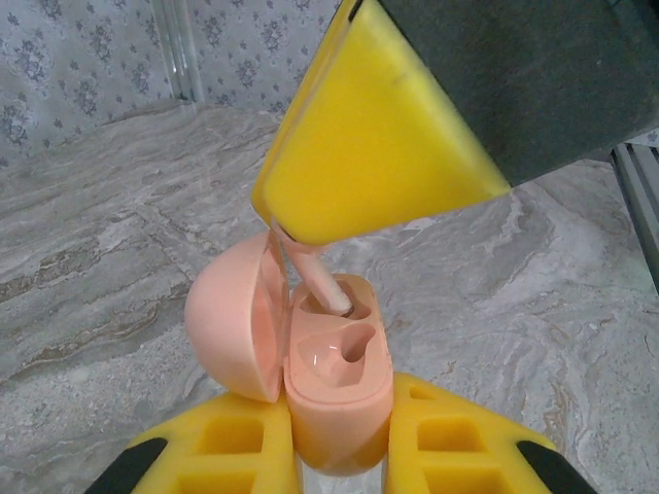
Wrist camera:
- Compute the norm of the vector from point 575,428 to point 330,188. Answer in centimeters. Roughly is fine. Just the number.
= 25
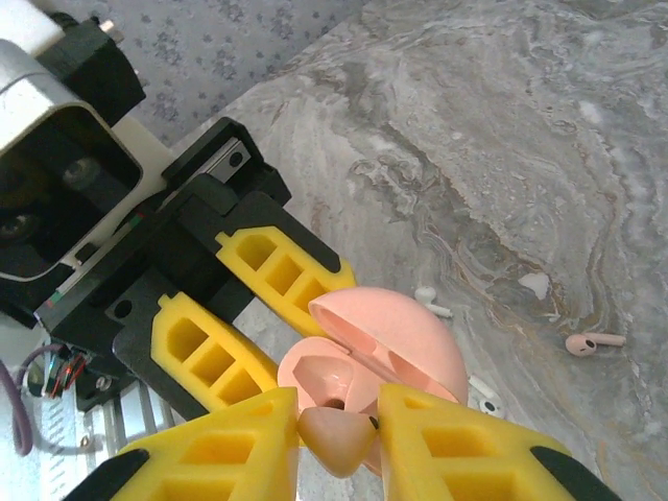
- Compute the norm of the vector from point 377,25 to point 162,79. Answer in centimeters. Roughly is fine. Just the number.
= 34
